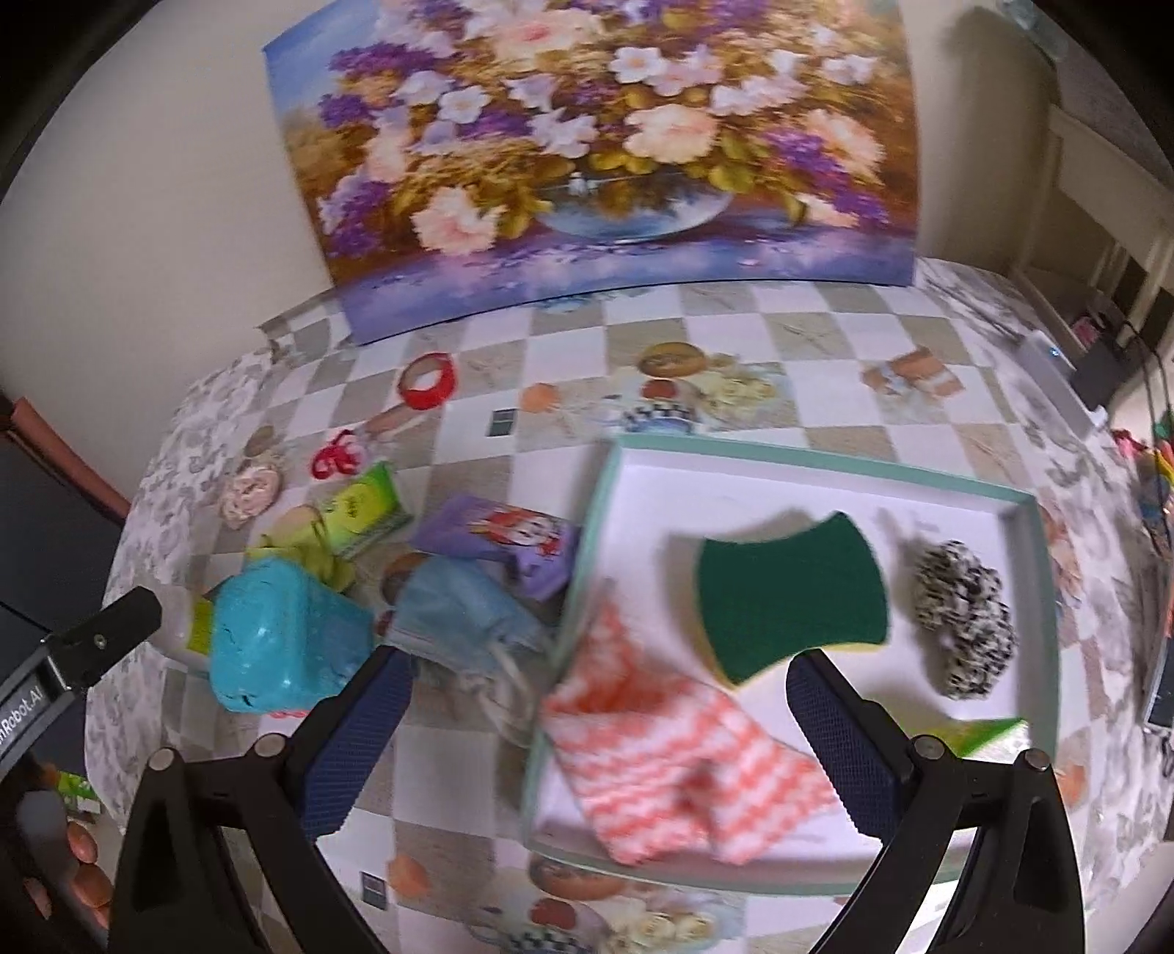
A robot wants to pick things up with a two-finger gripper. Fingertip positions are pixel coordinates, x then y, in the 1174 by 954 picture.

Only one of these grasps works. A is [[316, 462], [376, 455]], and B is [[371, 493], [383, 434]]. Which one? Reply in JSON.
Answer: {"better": "A", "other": "misses"}

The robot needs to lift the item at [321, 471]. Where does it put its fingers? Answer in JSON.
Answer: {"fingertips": [[329, 499], [366, 420]]}

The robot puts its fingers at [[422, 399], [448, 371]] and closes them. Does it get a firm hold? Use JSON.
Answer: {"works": false, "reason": "too_narrow"}

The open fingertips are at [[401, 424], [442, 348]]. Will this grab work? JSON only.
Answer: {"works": true}

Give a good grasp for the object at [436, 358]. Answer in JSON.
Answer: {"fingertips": [[394, 407], [465, 359]]}

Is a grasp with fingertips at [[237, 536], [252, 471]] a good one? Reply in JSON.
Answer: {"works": true}

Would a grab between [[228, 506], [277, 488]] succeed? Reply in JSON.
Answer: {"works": false, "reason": "finger_hits_object"}

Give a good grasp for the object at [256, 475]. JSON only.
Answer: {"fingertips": [[247, 531], [265, 465]]}

